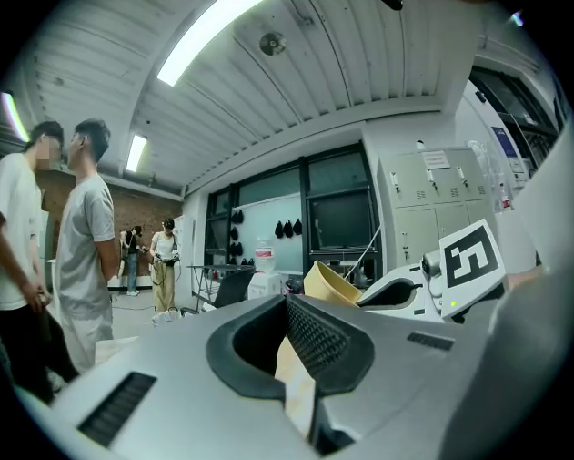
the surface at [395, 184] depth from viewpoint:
1.00 meters
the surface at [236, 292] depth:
1.21 meters
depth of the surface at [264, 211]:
2.83 meters
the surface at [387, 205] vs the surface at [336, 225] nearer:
the surface at [387, 205]
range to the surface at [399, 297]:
0.17 meters
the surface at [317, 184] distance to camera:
2.41 meters
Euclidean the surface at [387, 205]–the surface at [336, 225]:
1.06 meters
